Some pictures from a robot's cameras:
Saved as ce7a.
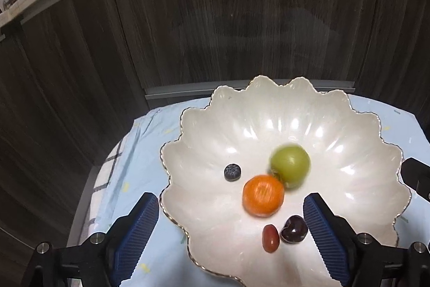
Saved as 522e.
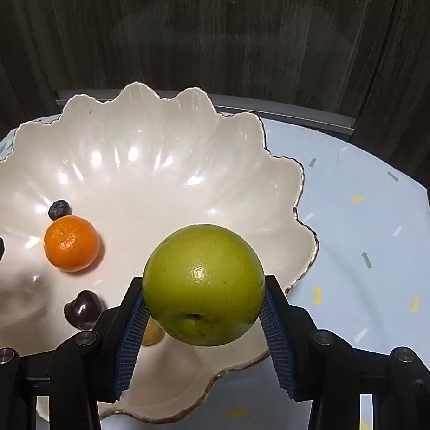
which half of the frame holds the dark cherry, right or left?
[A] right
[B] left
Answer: B
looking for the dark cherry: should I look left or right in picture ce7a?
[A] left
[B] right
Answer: B
